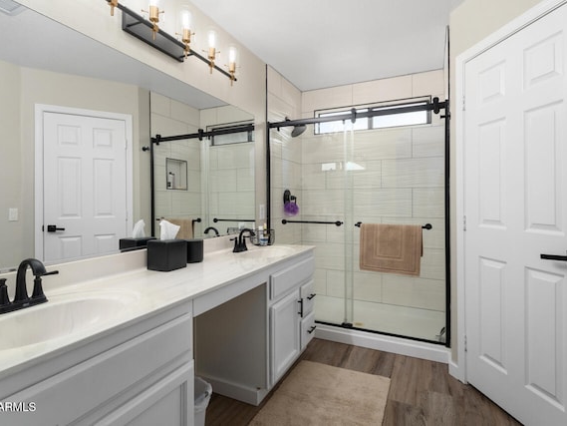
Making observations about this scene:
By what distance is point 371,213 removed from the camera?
2.82 meters

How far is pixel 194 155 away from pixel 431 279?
7.26 ft

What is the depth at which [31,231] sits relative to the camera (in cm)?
121

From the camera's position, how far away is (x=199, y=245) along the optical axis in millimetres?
1803

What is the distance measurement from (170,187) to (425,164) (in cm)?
207

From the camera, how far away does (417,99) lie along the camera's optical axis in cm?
314

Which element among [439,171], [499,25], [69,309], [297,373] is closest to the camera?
[69,309]

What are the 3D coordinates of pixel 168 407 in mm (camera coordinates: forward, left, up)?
(1046, 384, -652)

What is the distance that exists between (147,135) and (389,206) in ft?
6.67

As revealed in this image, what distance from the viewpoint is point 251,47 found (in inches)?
102

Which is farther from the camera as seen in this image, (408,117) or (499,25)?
(408,117)

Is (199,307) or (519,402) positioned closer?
(199,307)

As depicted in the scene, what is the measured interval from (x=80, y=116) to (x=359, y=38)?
2076mm

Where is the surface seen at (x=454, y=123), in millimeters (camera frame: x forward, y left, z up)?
(2080, -1144, 599)

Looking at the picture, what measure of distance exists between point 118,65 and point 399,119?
2.33 meters

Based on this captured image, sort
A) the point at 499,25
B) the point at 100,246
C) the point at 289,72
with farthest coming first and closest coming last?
the point at 289,72, the point at 499,25, the point at 100,246

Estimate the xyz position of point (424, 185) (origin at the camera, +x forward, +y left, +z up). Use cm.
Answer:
(266, -120, 24)

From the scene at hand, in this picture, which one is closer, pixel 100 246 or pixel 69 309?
pixel 69 309

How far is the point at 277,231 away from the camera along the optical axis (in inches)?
119

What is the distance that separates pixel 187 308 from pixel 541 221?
1696 millimetres

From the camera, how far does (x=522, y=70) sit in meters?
1.62

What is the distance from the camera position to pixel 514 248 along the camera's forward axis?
167 cm

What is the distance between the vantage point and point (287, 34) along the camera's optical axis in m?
2.40
